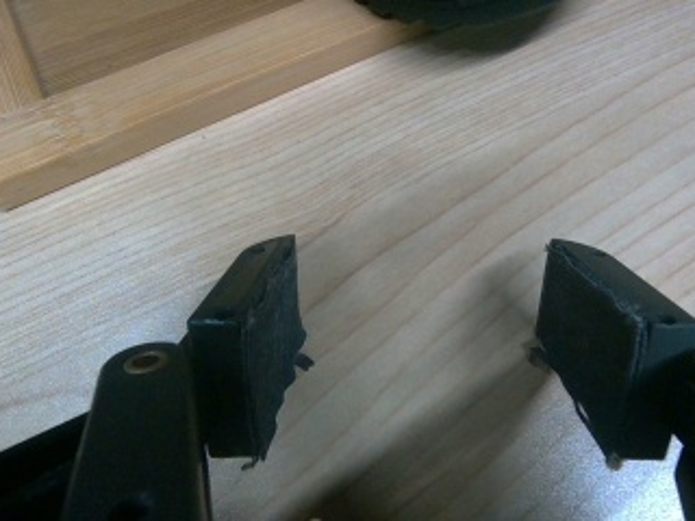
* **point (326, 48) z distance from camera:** 13 centimetres.
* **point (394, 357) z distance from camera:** 10 centimetres.
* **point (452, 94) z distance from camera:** 14 centimetres.
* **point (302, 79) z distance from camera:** 14 centimetres.
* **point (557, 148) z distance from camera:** 13 centimetres.
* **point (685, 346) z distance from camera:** 6 centimetres.
